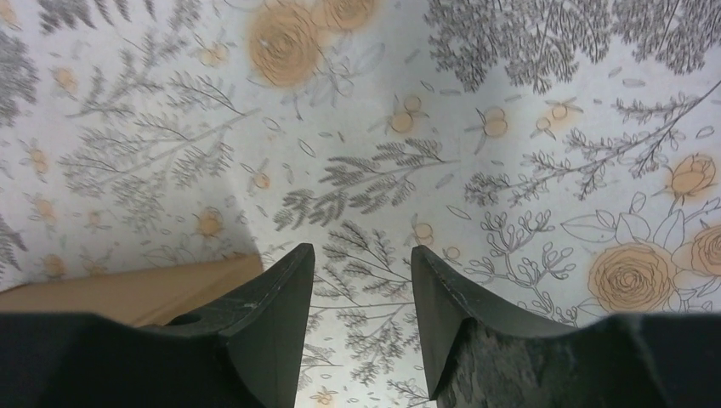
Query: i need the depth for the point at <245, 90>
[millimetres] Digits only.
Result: 210
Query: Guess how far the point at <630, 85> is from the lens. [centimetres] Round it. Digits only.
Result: 17
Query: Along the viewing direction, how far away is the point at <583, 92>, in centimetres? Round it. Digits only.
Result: 17
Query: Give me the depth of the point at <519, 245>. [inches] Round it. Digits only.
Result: 8
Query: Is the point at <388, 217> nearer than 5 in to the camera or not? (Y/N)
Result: N
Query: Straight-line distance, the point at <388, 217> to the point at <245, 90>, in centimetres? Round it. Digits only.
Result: 11
